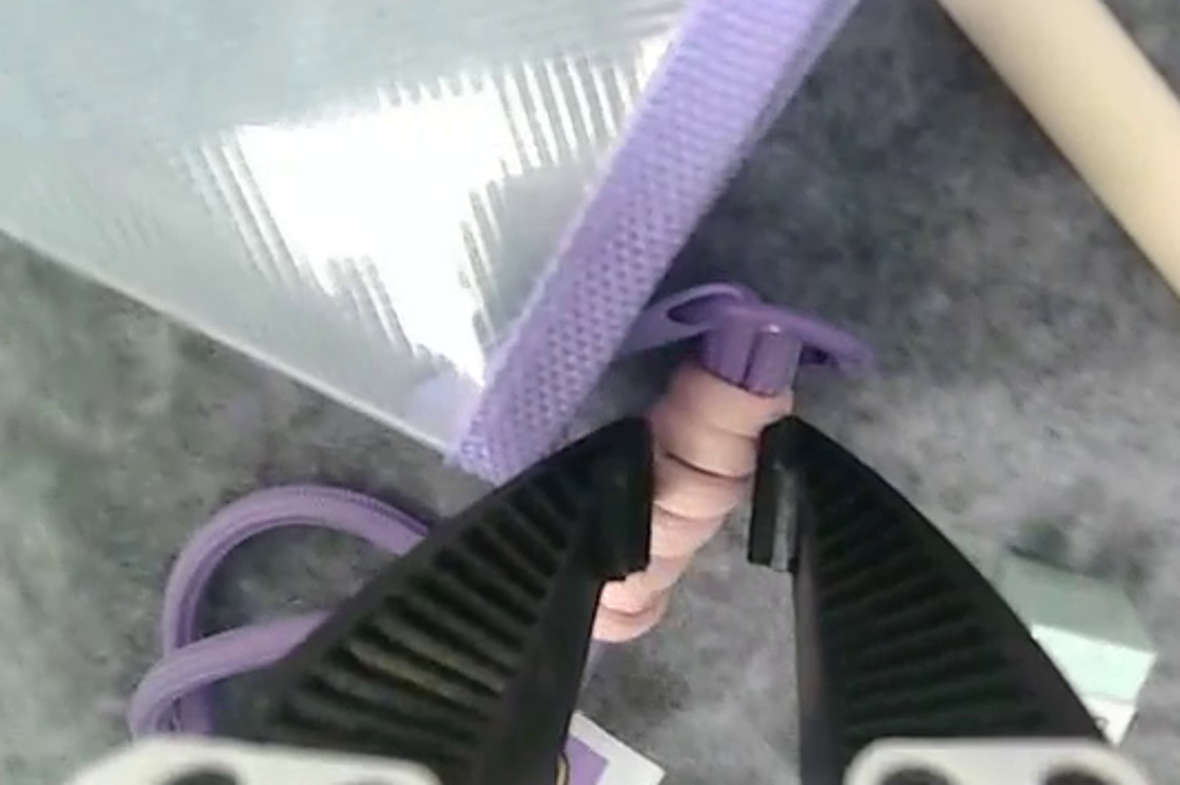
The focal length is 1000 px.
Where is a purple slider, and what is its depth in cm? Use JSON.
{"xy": [753, 344], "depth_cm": 11.9}
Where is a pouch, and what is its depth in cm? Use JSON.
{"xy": [320, 23], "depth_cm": 11.9}
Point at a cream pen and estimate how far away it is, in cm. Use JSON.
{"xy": [1119, 134], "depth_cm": 10.8}
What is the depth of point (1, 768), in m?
0.159
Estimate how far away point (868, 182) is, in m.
0.119
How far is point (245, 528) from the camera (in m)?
0.139
